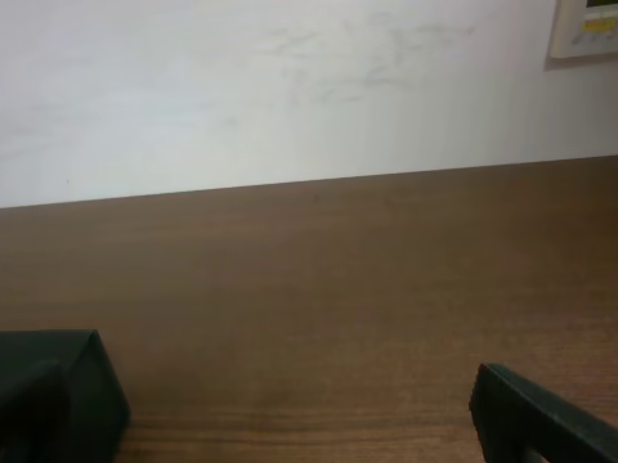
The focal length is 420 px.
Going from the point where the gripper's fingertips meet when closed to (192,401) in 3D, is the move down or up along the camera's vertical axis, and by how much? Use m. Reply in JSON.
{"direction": "down", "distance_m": 0.087}

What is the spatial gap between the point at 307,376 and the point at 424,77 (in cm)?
43.5

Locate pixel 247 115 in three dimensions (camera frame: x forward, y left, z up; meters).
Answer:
(0.582, 0.087, 0.164)

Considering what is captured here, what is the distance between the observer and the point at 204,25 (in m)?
0.523

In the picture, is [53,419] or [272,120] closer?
[53,419]

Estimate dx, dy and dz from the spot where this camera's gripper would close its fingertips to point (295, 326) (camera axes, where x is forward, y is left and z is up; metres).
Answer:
(0.260, 0.003, -0.046)

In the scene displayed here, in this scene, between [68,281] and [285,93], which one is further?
[285,93]

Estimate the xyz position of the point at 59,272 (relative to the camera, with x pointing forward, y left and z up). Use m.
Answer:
(0.450, 0.284, -0.046)

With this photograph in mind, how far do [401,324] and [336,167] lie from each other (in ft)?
1.069

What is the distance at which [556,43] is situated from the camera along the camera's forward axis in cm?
54.9

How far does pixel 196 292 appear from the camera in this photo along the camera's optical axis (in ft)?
1.322

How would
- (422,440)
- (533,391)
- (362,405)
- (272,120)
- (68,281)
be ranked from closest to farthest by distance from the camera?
(533,391) < (422,440) < (362,405) < (68,281) < (272,120)

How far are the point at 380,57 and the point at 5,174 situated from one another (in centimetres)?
57.9

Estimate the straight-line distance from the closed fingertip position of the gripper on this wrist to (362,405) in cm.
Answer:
21.3

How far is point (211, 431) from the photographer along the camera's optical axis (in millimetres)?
271

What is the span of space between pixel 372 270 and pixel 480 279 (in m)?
0.097

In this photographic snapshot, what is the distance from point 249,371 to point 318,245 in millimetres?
187

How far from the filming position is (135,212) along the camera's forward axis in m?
0.572

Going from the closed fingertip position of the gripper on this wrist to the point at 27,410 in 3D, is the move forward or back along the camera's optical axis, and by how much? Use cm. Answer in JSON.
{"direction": "back", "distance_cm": 1.9}

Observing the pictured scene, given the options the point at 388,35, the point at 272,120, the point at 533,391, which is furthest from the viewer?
the point at 272,120

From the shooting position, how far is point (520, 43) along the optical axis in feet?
1.822

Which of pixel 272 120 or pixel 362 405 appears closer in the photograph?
pixel 362 405

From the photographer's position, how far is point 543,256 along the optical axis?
0.427 m

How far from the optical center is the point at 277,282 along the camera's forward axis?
1.349 feet

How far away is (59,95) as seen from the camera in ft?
1.806

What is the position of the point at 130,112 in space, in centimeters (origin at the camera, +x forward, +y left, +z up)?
(56.9, 25.3, 16.9)

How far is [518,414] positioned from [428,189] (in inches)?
20.33
